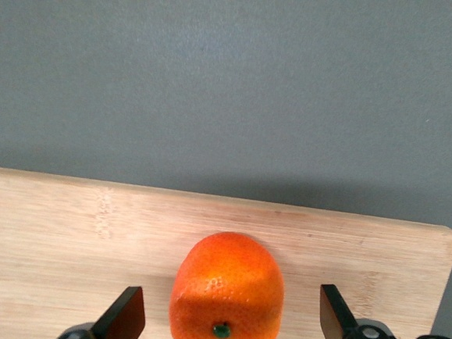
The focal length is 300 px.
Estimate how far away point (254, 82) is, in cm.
19.0
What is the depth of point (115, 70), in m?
0.186
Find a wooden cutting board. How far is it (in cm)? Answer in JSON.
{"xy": [80, 240], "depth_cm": 19.9}
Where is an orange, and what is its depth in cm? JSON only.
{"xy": [228, 292], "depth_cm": 14.6}
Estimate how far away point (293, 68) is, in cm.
18.9
